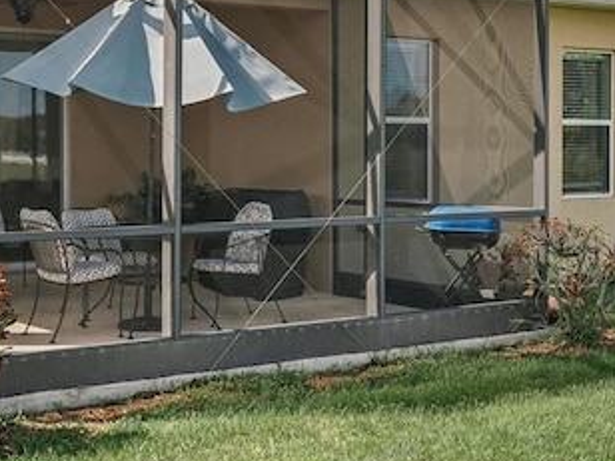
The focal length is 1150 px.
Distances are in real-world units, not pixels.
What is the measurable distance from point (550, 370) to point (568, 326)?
1013mm

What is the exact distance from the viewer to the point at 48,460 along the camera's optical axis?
5.24 metres

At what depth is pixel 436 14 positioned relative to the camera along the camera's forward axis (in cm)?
864

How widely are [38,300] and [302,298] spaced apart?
5.73 ft

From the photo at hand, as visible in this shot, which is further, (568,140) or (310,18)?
(568,140)

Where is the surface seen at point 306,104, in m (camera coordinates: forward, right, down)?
(8.84, -0.01, -0.96)

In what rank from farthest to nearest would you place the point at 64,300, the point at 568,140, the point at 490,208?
the point at 568,140 > the point at 490,208 > the point at 64,300

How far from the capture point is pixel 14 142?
926 centimetres

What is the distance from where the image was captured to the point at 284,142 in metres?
8.99

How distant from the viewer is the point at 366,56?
8.22 meters

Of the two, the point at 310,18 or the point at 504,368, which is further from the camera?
the point at 310,18

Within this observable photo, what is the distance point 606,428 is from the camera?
6203mm

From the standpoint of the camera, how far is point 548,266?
8701mm

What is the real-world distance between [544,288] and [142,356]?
331 cm

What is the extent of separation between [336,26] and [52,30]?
2230 millimetres

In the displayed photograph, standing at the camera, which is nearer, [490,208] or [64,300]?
[64,300]

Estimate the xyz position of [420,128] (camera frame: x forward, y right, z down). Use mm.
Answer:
(8526, 821, -747)

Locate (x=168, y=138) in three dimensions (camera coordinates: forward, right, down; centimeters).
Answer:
(691, -84, -55)

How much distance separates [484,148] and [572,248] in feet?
3.20

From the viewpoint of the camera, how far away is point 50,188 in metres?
9.01

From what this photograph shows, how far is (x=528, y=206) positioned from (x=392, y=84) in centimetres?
145

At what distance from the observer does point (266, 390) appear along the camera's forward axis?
691 centimetres

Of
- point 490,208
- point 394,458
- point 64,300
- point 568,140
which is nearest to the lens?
point 394,458
